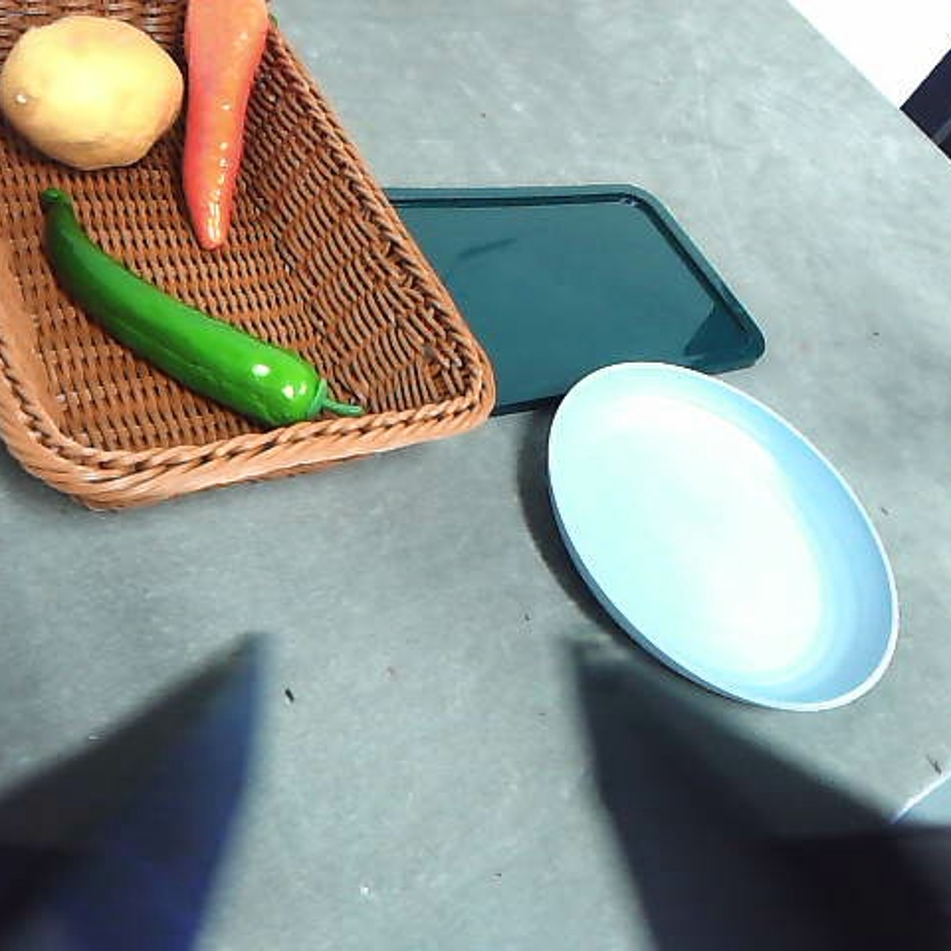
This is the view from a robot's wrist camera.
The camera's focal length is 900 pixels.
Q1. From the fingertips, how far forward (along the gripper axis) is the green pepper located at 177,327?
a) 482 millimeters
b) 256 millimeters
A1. b

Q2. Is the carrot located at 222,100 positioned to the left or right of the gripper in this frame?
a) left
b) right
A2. a

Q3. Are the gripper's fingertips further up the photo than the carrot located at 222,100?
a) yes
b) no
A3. b

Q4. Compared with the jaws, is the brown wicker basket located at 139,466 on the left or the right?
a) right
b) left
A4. b

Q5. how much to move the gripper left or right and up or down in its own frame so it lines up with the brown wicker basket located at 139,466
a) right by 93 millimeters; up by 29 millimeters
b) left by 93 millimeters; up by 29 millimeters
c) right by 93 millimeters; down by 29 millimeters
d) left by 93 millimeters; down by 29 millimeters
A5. d

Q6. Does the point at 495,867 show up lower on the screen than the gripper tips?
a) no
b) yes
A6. b

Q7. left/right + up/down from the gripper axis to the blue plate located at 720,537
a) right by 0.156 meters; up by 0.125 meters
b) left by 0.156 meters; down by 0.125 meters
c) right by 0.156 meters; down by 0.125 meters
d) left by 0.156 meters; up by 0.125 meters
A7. c

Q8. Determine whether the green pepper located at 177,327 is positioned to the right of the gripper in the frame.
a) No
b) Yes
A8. a

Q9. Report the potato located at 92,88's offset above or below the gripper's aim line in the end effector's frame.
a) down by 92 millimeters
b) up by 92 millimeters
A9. b

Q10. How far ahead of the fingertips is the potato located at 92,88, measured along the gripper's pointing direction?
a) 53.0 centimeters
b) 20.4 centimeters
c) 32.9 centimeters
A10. c

